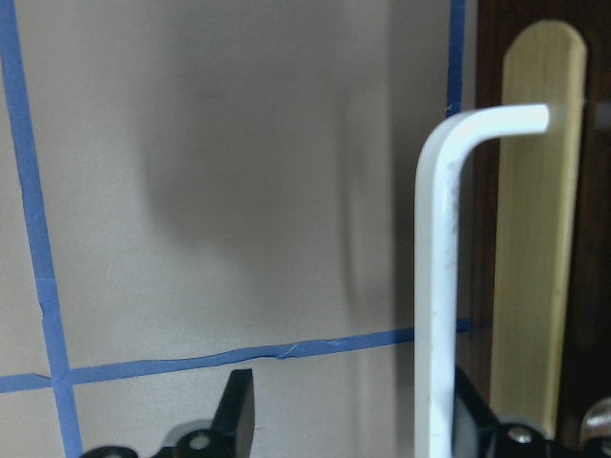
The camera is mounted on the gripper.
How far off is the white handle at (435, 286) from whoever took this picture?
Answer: It's about 14.2 centimetres away.
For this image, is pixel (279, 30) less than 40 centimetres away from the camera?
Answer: Yep.
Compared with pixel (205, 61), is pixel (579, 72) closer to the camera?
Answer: Yep.
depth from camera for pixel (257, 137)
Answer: About 25.3 centimetres.
